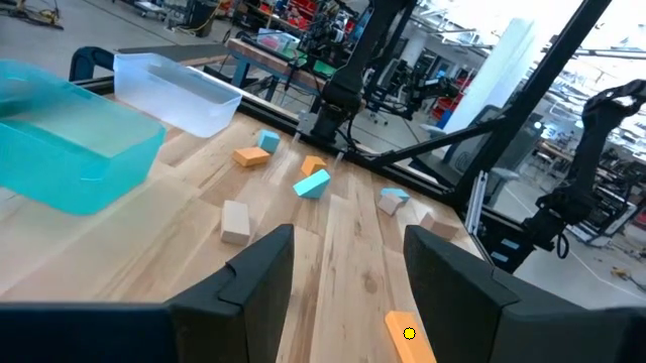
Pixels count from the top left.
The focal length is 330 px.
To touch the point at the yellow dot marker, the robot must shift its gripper 7.7cm right, 20.5cm down and 16.8cm forward.
